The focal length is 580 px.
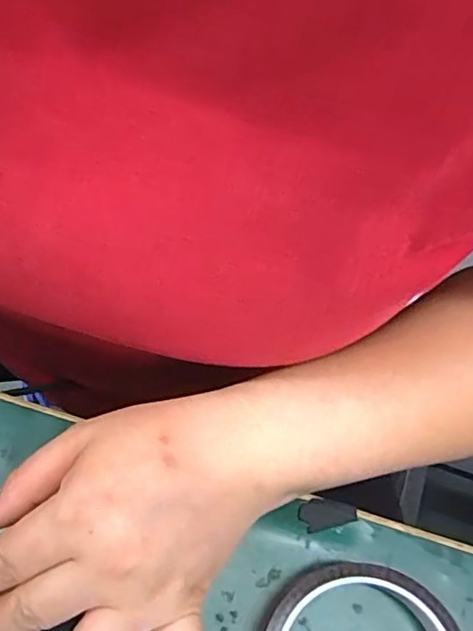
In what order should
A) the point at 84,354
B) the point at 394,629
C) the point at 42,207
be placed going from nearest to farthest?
the point at 42,207
the point at 394,629
the point at 84,354

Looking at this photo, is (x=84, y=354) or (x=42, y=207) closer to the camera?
(x=42, y=207)

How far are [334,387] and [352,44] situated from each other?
138mm

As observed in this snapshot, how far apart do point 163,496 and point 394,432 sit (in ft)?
0.360

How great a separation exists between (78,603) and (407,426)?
0.160 m

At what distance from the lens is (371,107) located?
0.176 m

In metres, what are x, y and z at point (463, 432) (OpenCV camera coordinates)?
(0.101, 0.056, 0.276)

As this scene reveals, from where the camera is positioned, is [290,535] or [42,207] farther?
[290,535]

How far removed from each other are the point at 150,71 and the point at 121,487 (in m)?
0.138

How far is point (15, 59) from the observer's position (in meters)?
0.177

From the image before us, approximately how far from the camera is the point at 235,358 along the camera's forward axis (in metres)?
0.255

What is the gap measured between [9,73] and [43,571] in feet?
0.558

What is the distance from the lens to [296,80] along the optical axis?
176 mm

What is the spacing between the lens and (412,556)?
0.915 ft

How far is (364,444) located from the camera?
256 millimetres

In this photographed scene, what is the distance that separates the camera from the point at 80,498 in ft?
0.660

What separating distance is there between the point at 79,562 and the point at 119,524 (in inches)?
0.84

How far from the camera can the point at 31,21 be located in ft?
0.562

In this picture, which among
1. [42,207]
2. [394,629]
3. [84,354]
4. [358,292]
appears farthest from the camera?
[84,354]

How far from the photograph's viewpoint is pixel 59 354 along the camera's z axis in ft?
1.248

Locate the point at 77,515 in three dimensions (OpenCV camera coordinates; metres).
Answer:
(-0.058, 0.074, 0.198)

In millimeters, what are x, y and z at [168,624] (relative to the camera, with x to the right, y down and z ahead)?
(-26, 121, 209)
